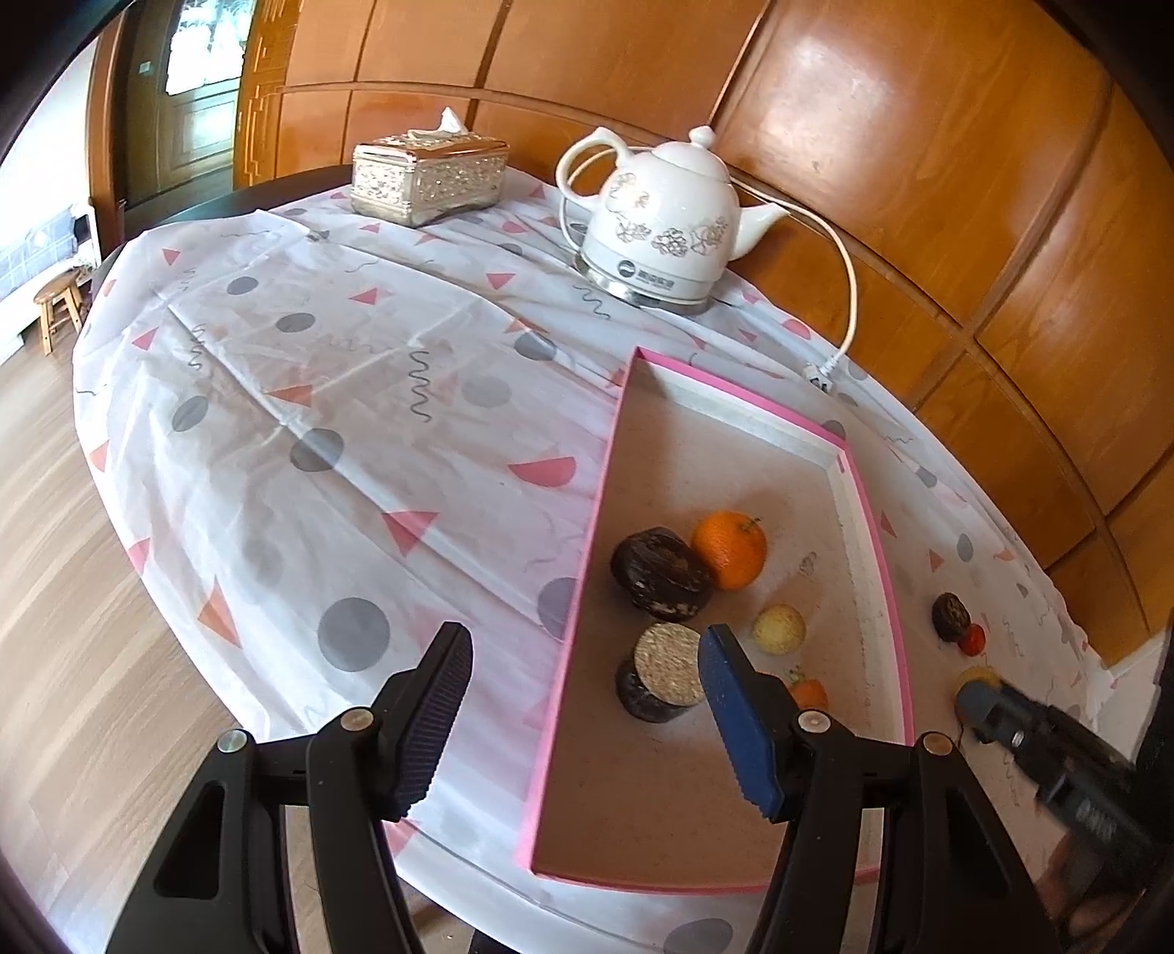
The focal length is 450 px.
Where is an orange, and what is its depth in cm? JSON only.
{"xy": [727, 541], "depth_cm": 20.0}
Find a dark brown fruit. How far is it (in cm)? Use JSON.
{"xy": [666, 581], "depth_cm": 17.8}
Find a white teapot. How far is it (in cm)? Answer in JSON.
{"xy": [666, 227], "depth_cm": 34.4}
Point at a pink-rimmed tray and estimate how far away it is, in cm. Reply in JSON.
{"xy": [629, 806], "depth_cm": 14.7}
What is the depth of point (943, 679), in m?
0.246
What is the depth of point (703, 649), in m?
0.110
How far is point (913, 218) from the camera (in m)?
0.317
